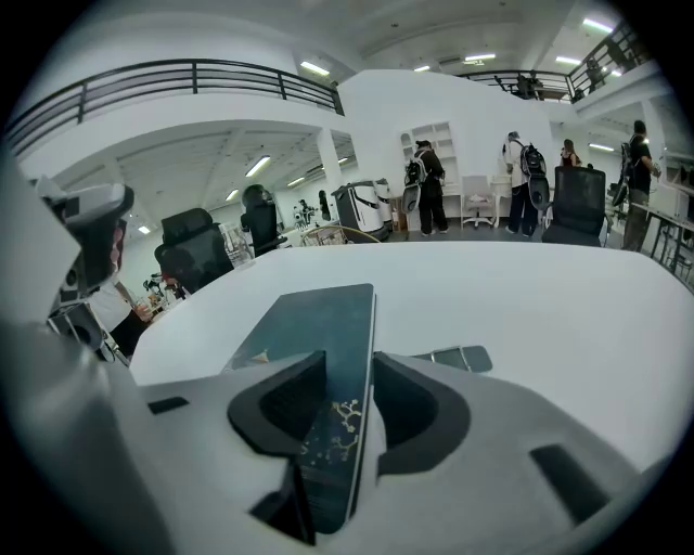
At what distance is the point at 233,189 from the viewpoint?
13.739 ft

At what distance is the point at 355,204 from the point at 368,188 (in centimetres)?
35.3

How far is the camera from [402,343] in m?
0.125

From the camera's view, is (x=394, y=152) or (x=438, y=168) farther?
(x=394, y=152)

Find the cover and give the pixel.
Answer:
[316,325]

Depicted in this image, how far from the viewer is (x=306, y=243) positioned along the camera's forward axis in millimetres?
3157

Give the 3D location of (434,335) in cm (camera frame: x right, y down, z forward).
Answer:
(7.2, 5.4, 12.2)

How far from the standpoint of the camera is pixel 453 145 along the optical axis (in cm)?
212.8

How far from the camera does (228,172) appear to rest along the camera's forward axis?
333.7 centimetres

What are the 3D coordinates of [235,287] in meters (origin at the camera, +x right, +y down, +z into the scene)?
(-0.286, 0.043, 0.369)

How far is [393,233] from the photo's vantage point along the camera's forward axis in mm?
3101

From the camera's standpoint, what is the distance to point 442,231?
8.231 feet

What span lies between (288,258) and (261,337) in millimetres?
358

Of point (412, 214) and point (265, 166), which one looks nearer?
point (412, 214)

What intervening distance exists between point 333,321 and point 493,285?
0.181 m

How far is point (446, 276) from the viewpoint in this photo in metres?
0.190

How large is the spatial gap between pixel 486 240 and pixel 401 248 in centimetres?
247.3

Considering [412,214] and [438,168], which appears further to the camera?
[412,214]
